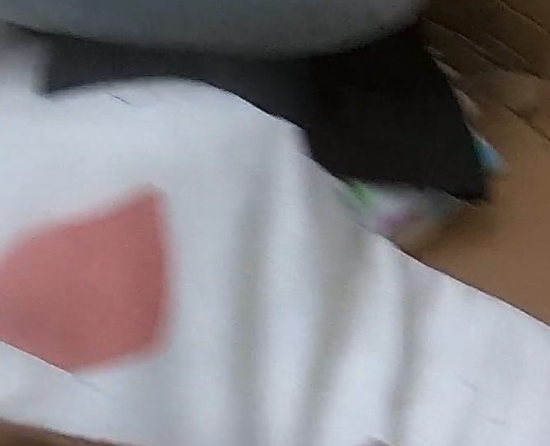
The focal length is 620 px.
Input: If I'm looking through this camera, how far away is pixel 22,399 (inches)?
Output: 6.9 in or so.
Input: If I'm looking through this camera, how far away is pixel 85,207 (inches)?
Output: 7.8 in or so.
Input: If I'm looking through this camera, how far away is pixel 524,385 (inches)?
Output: 7.9 in or so.
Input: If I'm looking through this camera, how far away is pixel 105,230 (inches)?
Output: 7.7 in or so.
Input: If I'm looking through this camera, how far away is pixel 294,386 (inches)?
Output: 7.6 in or so.
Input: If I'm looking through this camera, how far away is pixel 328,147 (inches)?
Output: 9.8 in or so.
